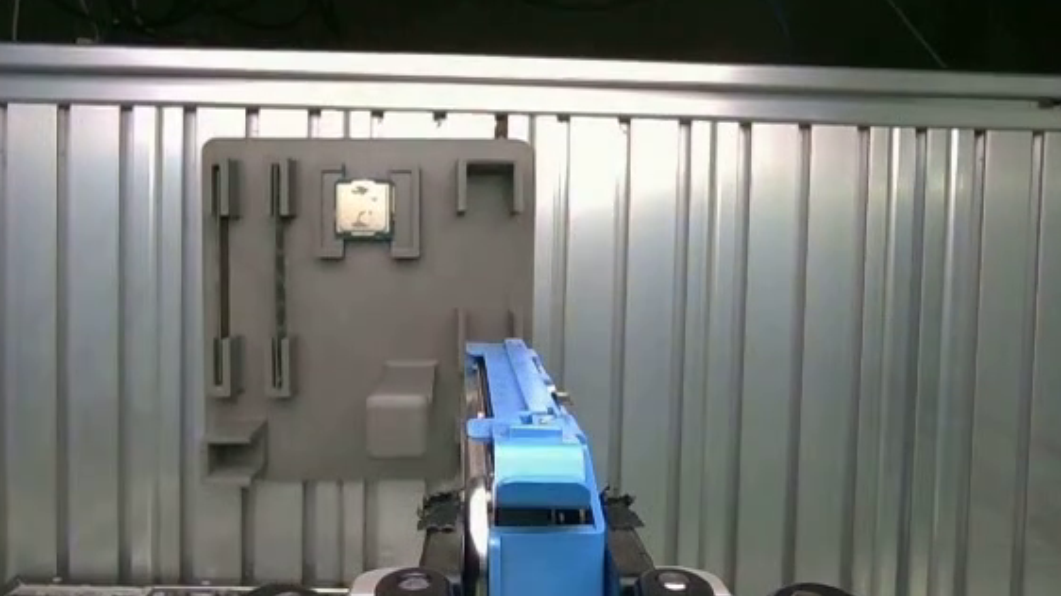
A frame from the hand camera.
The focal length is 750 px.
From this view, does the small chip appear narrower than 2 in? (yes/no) Yes
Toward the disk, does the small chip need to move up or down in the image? down
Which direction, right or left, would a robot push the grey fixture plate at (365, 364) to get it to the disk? right
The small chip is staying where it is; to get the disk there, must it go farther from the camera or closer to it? farther
